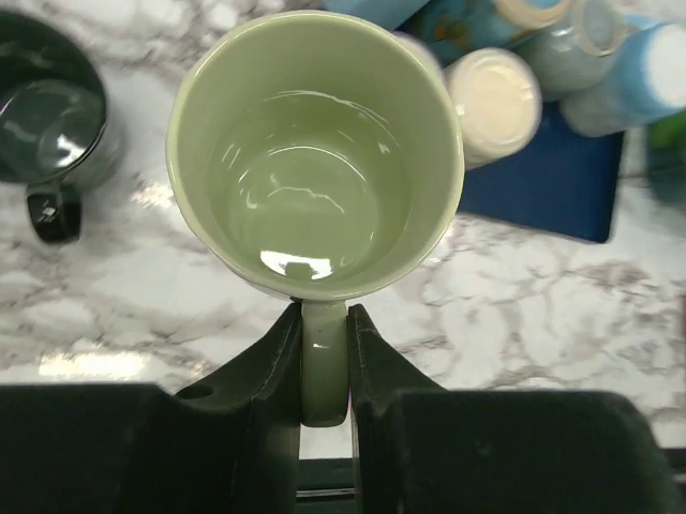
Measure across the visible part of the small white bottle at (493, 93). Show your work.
Physical span ≈ 8.1 cm
Edge pixels: (483, 49), (509, 154)
Span in pixels = √((509 - 483)² + (154 - 49)²) = 108 px
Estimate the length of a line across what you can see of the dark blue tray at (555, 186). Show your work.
Physical span ≈ 13.1 cm
Edge pixels: (532, 227), (559, 111)
Span in pixels = √((559 - 532)² + (227 - 111)²) = 119 px
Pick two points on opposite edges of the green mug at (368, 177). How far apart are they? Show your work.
Physical span ≈ 8.5 cm
Edge pixels: (225, 262), (458, 126)
Span in pixels = √((458 - 225)² + (262 - 126)²) = 270 px
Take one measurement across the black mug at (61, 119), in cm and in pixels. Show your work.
Physical span ≈ 11.5 cm
Edge pixels: (61, 34), (61, 242)
Span in pixels = 242 - 34 = 208 px
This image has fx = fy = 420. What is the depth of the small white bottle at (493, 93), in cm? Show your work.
Depth = focal length · physical span / span in pixels = 420 · 8.1 / 108 = 31.5 cm
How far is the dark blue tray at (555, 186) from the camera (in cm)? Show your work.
Depth = focal length · physical span / span in pixels = 420 · 13.1 / 119 = 46.2 cm
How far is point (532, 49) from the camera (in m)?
0.357
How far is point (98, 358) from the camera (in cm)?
31.1
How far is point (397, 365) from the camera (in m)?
0.091
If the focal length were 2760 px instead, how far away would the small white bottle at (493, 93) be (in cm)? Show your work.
Depth = focal length · physical span / span in pixels = 2760 · 8.1 / 108 = 207.0 cm
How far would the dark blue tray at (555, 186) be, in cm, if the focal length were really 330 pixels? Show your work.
Depth = focal length · physical span / span in pixels = 330 · 13.1 / 119 = 36.3 cm
